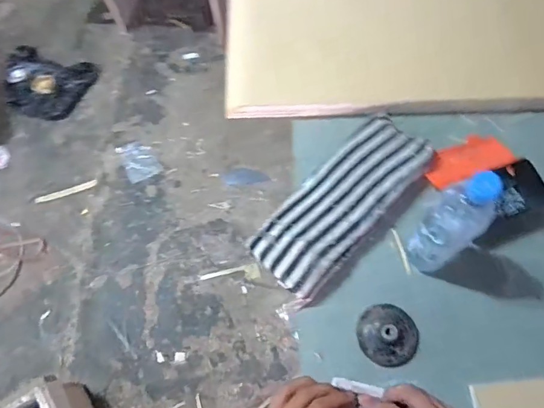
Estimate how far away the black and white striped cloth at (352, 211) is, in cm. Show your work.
Endpoints: (418, 137), (282, 288)
Actual span ≈ 31.1 cm
Apparent span = √((418 − 282)² + (288 − 137)²) = 203 px
Focal length ≈ 430 px
Distance = focal length × actual span ÷ apparent span = 430 × 31.1 ÷ 203 = 65.9 cm
